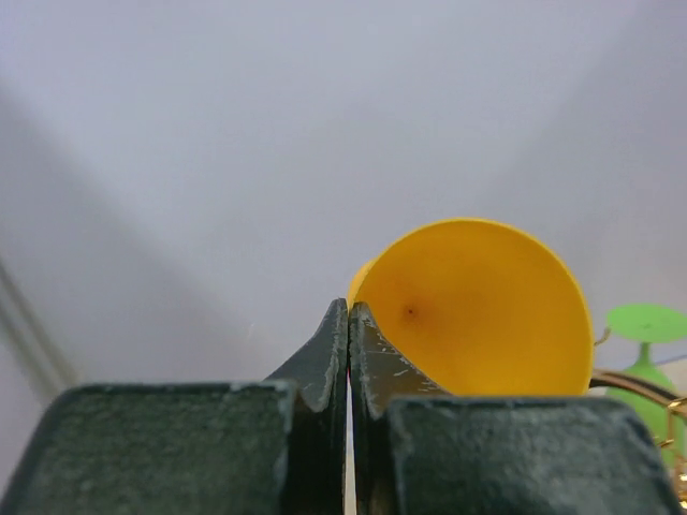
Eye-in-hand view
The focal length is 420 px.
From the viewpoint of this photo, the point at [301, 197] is 21 in away.
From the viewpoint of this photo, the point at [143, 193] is 19 in away.
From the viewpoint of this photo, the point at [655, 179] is 24 in away.
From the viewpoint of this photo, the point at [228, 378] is 24 in away.
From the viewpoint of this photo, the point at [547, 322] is 6 in away.
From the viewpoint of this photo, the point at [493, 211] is 23 in away.
